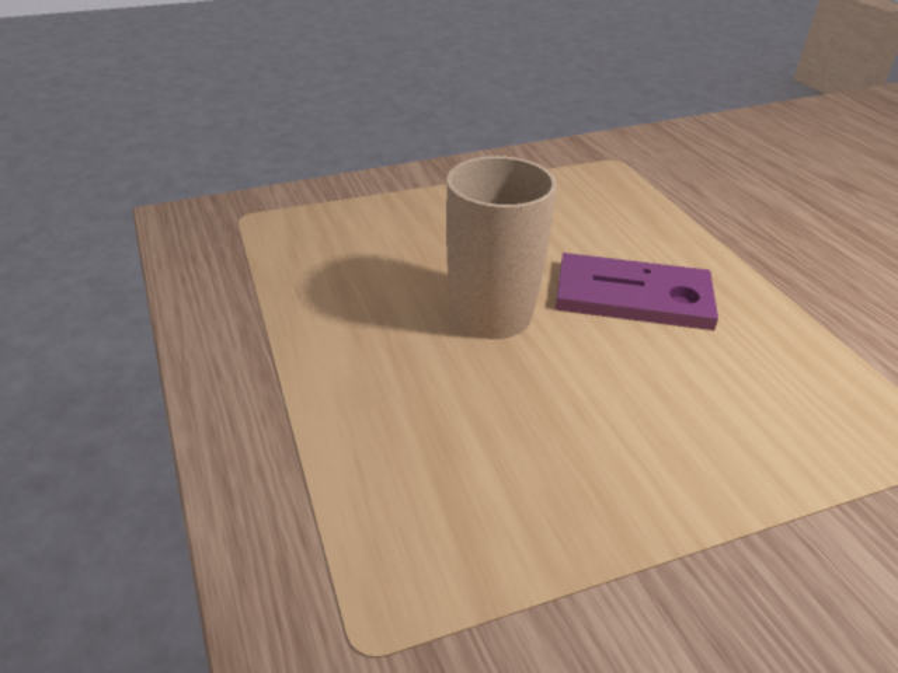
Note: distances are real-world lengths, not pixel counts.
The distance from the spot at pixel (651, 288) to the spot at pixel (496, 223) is 0.158m.
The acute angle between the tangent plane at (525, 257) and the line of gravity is 2°.
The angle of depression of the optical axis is 39°.
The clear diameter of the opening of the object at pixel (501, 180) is 0.064m.
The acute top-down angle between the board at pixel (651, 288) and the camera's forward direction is 80°.
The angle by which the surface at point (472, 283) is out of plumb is 3°.
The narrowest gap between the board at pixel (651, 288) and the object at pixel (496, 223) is 0.017m.
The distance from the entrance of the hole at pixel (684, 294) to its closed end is 0.010m.
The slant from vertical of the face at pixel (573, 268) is 90°.
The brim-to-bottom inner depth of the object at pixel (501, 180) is 0.099m.
